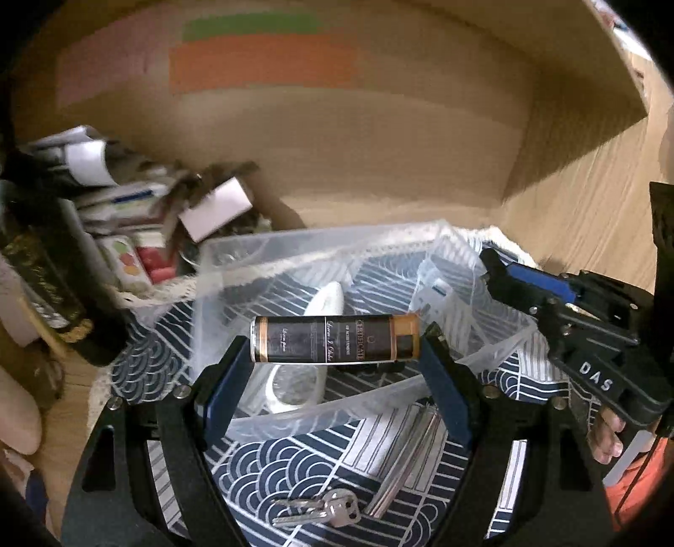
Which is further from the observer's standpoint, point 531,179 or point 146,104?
point 531,179

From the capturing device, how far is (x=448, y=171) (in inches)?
13.67

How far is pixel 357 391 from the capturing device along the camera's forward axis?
0.20 metres

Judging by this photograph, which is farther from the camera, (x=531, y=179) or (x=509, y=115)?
(x=531, y=179)

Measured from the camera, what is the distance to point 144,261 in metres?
0.20

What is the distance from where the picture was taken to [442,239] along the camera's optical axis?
27.9cm

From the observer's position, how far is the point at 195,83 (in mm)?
189

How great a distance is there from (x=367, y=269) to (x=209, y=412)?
0.26m

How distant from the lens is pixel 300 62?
207 millimetres

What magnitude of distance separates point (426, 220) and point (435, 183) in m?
0.07

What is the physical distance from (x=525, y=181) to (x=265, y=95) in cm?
42.0

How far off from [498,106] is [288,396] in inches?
17.87

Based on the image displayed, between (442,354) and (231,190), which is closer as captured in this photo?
(442,354)

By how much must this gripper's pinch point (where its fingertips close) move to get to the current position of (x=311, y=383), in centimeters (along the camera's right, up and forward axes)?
(-1.7, -4.1, 3.3)

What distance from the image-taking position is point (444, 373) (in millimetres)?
81

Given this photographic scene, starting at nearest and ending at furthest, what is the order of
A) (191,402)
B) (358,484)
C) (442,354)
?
(191,402) < (442,354) < (358,484)

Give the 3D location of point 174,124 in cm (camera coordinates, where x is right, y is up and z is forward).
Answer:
(-18.2, 16.5, 21.1)

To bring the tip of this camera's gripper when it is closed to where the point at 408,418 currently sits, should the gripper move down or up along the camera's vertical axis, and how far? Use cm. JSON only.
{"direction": "down", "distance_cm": 8.5}

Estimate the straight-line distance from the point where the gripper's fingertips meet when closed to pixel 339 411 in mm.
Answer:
51

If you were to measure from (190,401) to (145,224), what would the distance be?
0.604 ft

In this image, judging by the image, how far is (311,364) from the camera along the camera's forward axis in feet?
0.35

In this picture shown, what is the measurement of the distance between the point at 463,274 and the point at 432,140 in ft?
0.63

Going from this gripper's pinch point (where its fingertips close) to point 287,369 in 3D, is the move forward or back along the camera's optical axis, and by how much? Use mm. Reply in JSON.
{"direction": "forward", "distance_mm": 37}

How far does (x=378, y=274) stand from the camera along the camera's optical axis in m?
0.31

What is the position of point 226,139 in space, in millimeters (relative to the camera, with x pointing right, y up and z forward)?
(-125, 151, 246)

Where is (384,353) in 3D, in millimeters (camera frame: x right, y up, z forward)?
(21, -35, 108)

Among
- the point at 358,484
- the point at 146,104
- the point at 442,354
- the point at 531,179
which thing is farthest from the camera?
the point at 531,179
